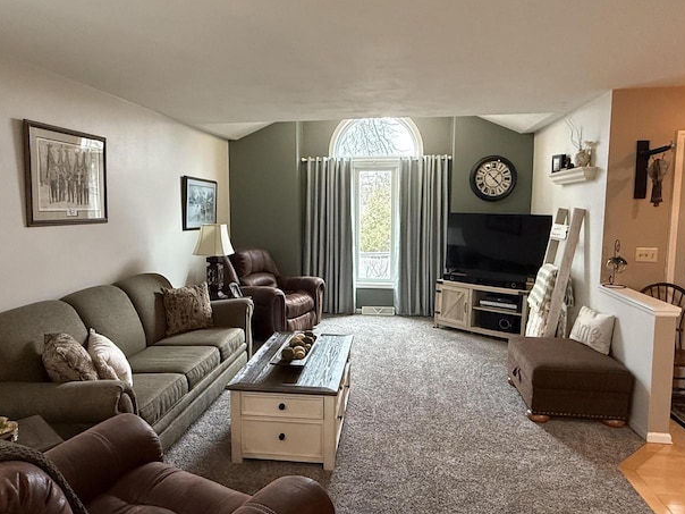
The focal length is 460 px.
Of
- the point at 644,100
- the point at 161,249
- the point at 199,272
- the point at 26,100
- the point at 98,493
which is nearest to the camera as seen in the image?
the point at 98,493

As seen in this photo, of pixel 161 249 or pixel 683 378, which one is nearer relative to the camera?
pixel 683 378

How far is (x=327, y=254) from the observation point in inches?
252

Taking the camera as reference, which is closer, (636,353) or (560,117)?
(636,353)

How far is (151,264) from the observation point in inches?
174

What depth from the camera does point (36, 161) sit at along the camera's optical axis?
2942 mm

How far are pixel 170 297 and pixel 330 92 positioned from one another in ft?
7.04

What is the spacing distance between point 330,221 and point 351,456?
154 inches

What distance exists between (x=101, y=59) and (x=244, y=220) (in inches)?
145

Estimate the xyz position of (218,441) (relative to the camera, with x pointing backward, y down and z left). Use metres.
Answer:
(-2.97, 1.18, 0.79)

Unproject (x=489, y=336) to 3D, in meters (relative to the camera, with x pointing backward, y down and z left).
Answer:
(-5.47, 0.93, -1.72)

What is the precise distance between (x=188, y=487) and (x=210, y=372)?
5.52 ft

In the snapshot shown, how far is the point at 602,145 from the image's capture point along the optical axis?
368 cm

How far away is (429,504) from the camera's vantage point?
236 cm

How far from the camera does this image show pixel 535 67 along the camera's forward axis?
297 centimetres

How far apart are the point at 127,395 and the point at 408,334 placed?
12.1 feet

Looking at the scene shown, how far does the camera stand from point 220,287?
491cm

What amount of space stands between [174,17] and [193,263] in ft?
11.7

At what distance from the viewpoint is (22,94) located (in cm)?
283

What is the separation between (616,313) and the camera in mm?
3460

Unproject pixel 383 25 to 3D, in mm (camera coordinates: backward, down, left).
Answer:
(-2283, -1142, -204)

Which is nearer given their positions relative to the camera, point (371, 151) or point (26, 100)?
point (26, 100)

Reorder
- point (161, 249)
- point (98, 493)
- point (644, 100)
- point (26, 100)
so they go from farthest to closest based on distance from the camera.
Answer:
point (161, 249) → point (644, 100) → point (26, 100) → point (98, 493)
